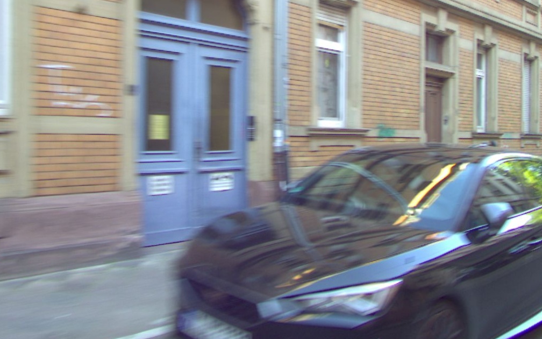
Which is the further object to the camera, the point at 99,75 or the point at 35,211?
the point at 99,75

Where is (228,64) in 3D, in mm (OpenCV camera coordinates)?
(-614, -1434, 7505)

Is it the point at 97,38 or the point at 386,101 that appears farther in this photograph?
the point at 386,101

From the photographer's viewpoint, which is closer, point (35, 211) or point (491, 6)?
point (35, 211)

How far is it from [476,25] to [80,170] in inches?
407

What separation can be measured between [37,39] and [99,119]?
1.05 meters

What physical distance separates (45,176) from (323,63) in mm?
5319

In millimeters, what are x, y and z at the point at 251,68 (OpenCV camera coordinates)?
(-292, -1411, 7710)

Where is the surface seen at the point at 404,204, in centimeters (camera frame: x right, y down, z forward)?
(122, 31, 521)

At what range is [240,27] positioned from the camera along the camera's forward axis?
24.9 ft

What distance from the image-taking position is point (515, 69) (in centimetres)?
1456

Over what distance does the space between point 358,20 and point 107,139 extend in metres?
5.28

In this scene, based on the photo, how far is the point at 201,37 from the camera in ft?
23.0

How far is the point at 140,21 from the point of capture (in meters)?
6.30

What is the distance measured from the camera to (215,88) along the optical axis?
8.37 meters

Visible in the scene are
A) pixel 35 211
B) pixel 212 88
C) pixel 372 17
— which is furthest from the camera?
pixel 372 17

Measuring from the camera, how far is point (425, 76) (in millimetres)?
11033

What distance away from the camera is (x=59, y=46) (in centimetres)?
534

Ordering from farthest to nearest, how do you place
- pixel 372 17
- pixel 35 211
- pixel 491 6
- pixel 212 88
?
pixel 491 6, pixel 372 17, pixel 212 88, pixel 35 211

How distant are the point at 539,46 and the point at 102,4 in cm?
1384

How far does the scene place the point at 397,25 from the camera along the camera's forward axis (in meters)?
10.2

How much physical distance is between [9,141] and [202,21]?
3.08 meters

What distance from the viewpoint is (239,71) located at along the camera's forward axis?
763 cm
